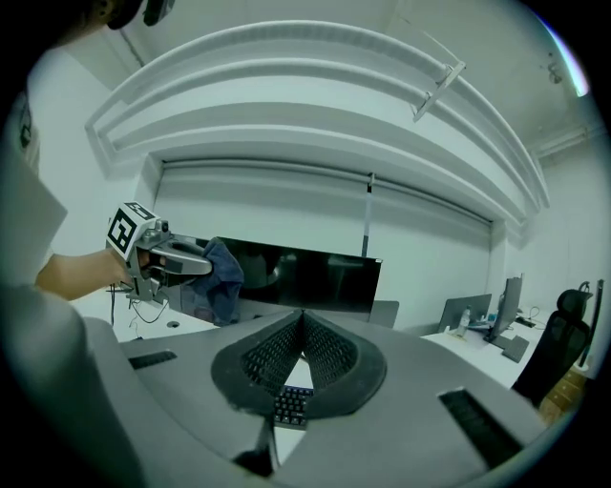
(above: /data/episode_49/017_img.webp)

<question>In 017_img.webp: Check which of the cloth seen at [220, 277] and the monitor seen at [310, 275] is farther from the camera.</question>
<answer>The monitor</answer>
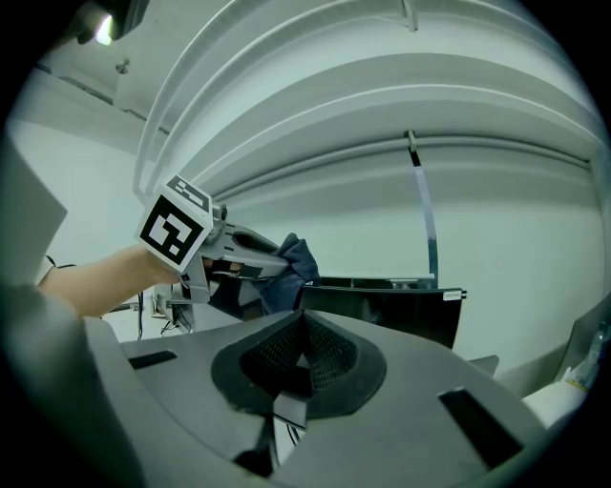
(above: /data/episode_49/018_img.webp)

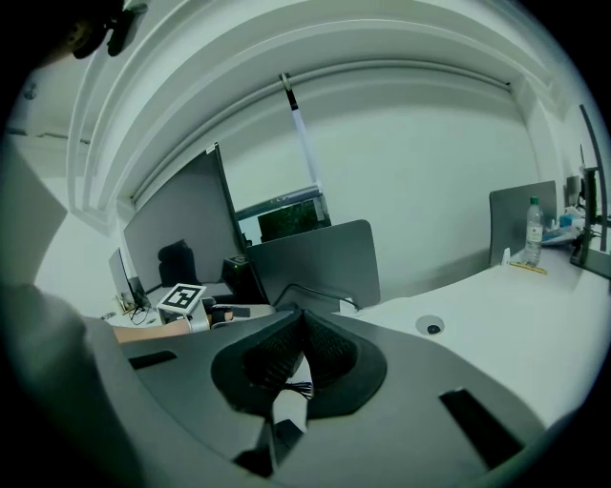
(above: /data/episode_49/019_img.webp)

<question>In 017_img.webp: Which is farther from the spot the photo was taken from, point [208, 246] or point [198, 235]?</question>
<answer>Point [198, 235]</answer>
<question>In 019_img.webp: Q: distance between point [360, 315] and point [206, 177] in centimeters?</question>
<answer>48.5cm</answer>
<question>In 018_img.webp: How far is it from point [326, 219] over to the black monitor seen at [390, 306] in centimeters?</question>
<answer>55.0cm</answer>
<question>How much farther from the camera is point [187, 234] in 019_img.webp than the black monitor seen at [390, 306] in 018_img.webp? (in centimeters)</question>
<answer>11.4cm</answer>
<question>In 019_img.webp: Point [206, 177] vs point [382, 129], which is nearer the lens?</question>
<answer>Point [206, 177]</answer>
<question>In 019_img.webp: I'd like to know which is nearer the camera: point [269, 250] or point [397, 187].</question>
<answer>Point [269, 250]</answer>
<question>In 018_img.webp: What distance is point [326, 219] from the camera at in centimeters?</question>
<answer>66.3cm</answer>
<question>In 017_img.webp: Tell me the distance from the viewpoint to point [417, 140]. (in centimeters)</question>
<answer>68.9cm</answer>
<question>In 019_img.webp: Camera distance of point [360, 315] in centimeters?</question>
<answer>36.1cm</answer>
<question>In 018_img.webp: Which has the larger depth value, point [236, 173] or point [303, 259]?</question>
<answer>Point [236, 173]</answer>
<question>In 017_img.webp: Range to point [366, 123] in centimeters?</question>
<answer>69.5cm</answer>
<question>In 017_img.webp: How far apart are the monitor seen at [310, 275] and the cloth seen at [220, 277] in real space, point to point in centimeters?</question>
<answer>32.6cm</answer>
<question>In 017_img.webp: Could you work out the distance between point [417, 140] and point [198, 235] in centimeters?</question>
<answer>166.5cm</answer>
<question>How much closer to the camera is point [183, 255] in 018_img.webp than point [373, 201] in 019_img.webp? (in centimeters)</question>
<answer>43.6cm</answer>
